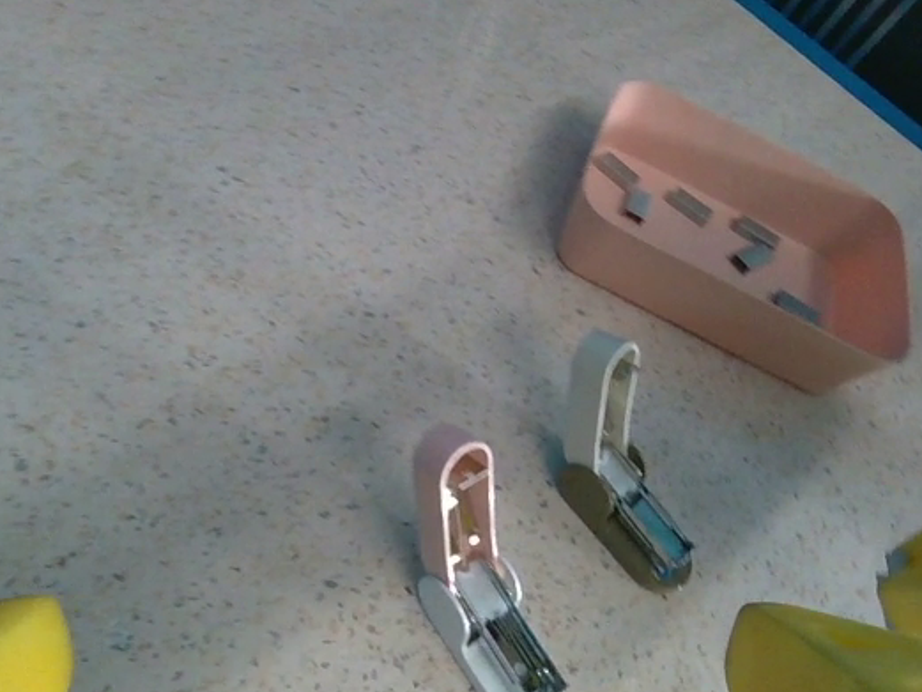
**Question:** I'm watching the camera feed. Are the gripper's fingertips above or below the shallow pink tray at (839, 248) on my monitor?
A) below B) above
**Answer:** A

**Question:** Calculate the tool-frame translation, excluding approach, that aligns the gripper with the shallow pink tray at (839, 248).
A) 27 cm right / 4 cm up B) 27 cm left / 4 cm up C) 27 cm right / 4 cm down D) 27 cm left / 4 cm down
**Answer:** C

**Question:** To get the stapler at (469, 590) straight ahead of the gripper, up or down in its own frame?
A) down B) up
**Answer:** A

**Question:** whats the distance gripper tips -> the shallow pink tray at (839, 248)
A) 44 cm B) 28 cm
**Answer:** A

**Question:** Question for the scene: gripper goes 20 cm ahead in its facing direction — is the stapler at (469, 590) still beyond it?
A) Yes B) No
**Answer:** B

